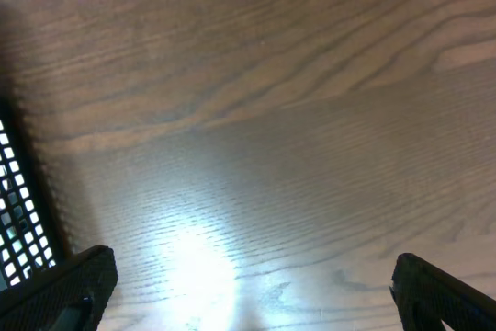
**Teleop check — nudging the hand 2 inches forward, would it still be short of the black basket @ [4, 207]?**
Yes.

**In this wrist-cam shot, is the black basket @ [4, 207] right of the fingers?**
No.

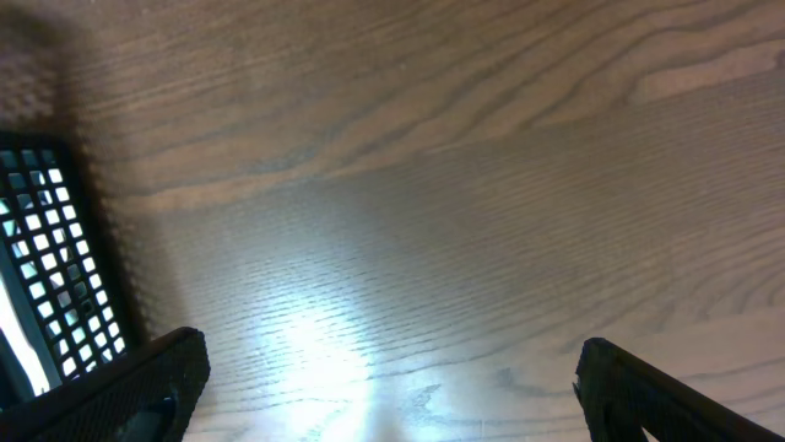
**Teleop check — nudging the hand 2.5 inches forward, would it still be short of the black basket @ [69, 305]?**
Yes.

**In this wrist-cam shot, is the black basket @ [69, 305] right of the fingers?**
No.

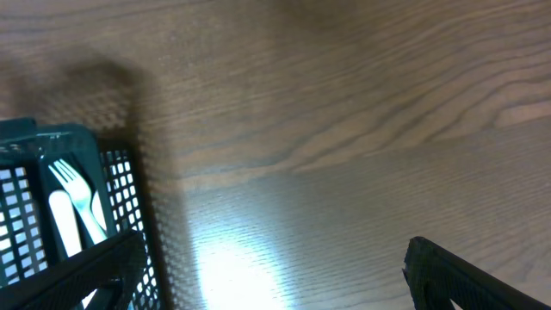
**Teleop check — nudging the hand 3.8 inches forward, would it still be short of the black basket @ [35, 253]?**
Yes.

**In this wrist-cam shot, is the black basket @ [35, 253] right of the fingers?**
No.

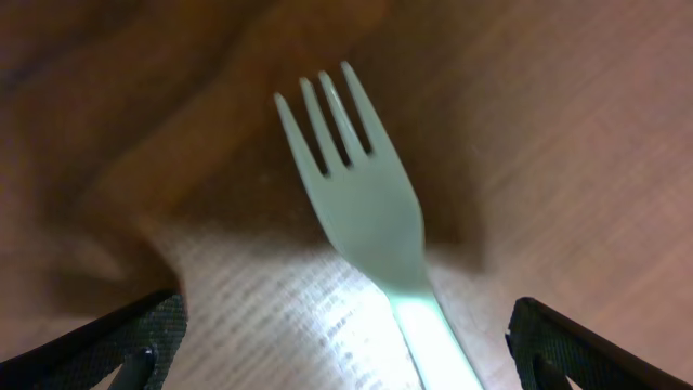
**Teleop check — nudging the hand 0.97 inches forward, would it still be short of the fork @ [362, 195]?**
No.

